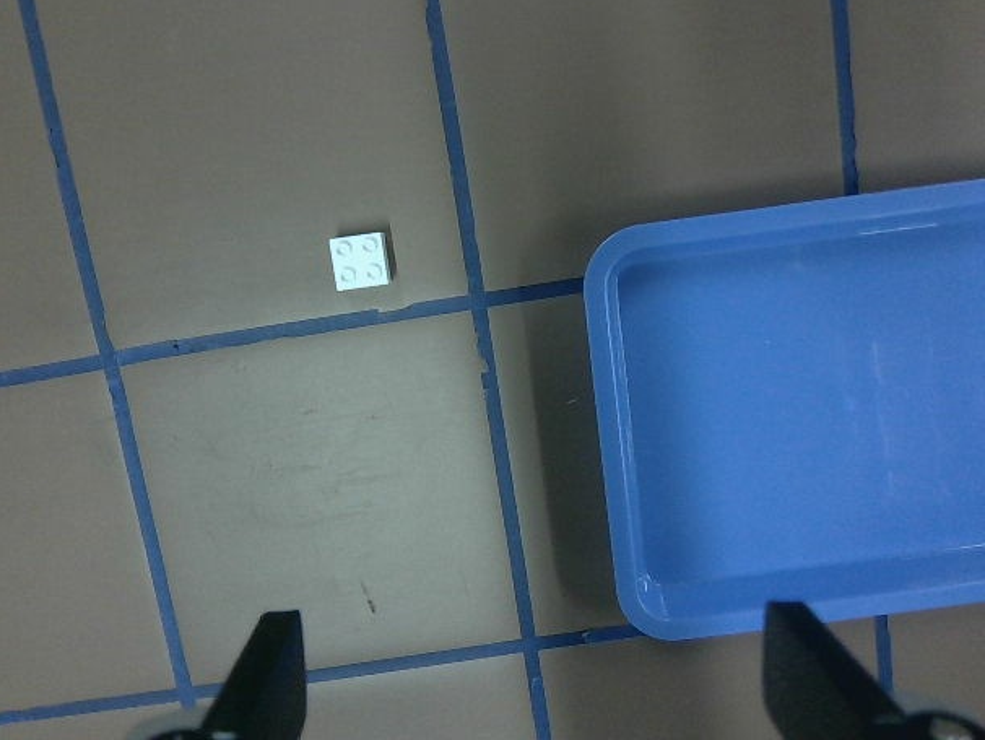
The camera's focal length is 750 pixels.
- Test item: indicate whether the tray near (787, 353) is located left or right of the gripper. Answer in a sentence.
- To center on the tray near (787, 353), the arm must translate right.
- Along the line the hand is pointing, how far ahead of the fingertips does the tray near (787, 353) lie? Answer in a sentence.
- Along where the gripper points, the separation between its tips and the tray near (787, 353) is 0.329 m.
